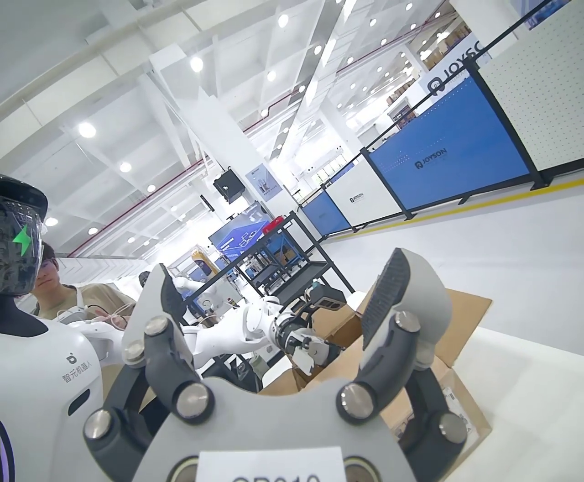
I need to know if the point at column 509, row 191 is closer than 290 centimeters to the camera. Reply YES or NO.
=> YES
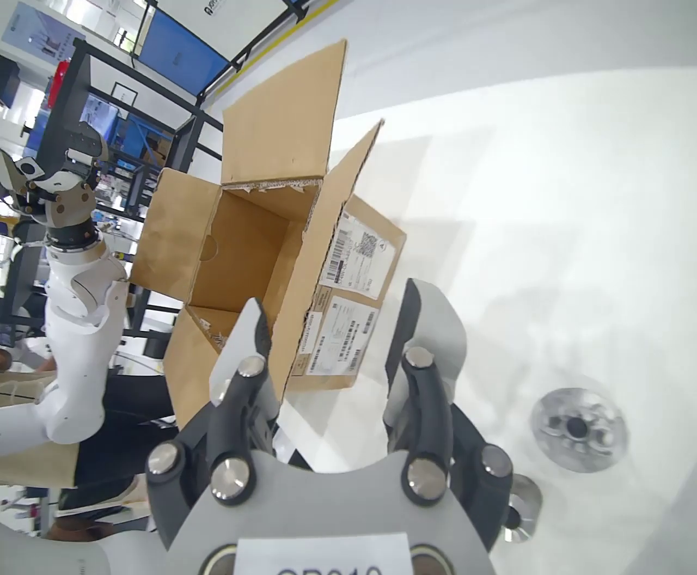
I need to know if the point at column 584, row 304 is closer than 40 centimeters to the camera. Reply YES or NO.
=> YES
